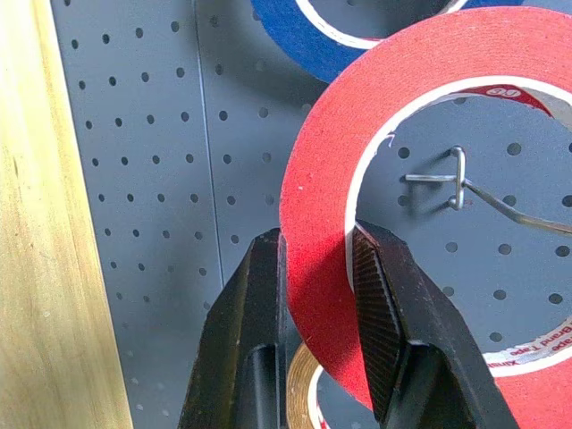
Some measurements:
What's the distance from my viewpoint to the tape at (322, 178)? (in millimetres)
95 millimetres
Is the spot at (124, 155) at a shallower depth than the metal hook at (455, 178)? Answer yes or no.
no
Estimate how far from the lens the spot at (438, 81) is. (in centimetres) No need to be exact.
9 centimetres
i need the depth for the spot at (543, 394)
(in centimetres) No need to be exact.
9 centimetres
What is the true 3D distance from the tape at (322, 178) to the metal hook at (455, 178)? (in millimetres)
108 millimetres
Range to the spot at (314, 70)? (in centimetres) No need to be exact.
16 centimetres
